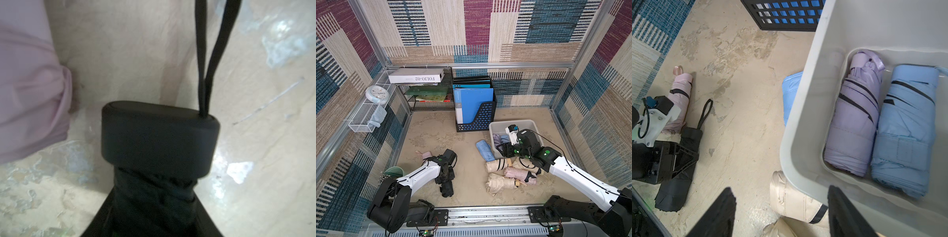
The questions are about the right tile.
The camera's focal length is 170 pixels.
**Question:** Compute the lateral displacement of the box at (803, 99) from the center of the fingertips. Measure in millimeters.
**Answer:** In the left-right direction, the box at (803, 99) is displaced from the claw by 21 millimeters to the right.

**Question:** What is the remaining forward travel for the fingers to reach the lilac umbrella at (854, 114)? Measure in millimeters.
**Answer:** Counting only the direction the gripper points, the lilac umbrella at (854, 114) is ahead of the jaw tips by 130 millimeters.

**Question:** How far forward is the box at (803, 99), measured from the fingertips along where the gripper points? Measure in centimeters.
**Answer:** Measured along the approach axis, the fingertips are short of the box at (803, 99) by 8.6 centimeters.

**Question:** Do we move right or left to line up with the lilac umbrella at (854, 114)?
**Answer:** The lilac umbrella at (854, 114) is positioned to the gripper's right.

